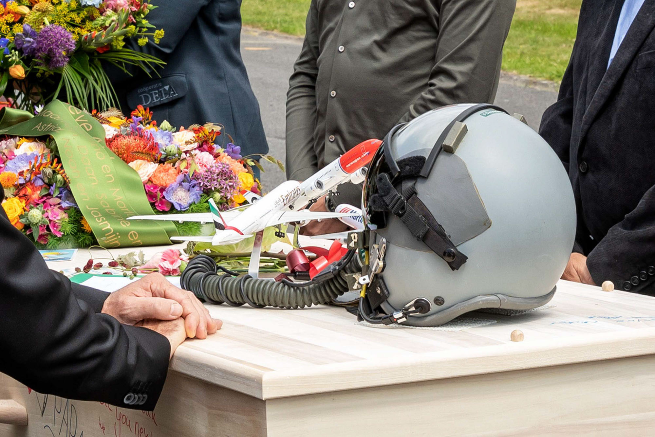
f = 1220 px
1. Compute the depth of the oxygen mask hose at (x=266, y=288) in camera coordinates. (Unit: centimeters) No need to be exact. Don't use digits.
one hundred fifty-six centimetres
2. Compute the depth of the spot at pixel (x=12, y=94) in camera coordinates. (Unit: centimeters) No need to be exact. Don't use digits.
two hundred sixteen centimetres
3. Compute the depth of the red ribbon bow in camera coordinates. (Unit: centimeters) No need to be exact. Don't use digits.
one hundred sixty-seven centimetres
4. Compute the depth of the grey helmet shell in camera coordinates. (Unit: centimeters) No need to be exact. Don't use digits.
one hundred forty centimetres
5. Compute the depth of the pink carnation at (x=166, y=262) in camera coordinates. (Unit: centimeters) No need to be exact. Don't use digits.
one hundred eighty-three centimetres
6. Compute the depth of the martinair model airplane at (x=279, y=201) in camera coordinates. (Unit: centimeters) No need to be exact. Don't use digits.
one hundred seventy centimetres
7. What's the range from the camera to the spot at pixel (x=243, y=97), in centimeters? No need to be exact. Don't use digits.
two hundred fifty-nine centimetres
